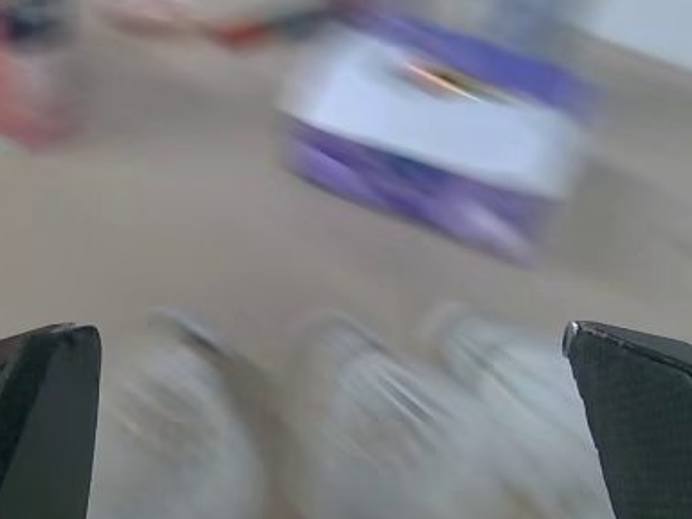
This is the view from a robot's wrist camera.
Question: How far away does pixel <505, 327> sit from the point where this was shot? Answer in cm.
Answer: About 30.1 cm.

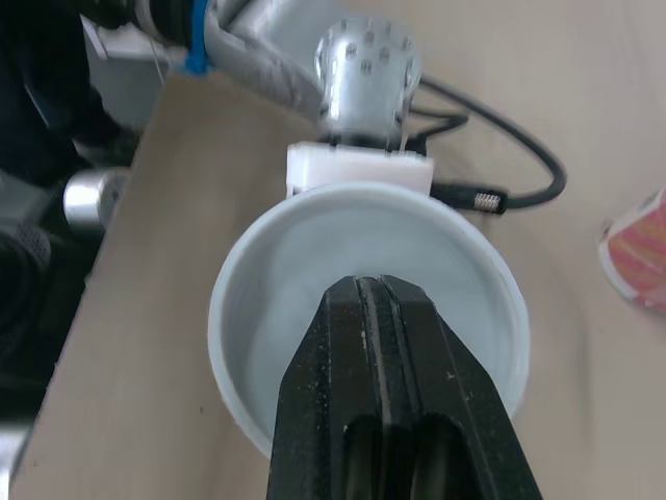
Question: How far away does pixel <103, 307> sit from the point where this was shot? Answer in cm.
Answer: About 21.3 cm.

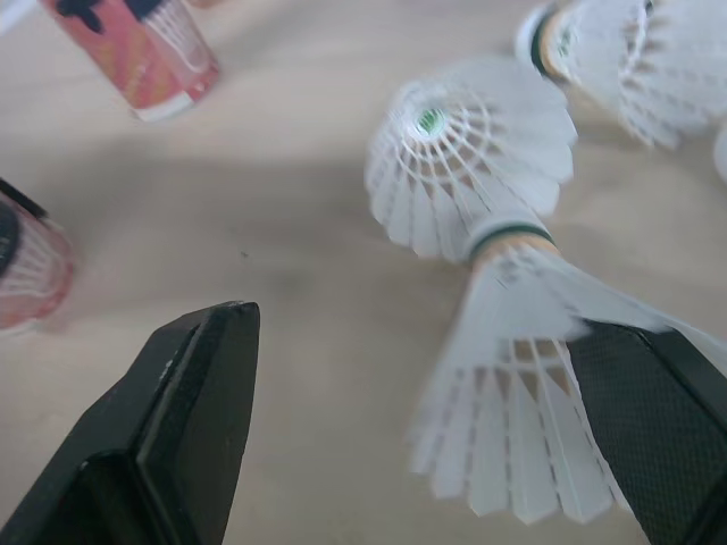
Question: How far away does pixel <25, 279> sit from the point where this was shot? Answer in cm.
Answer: About 18.2 cm.

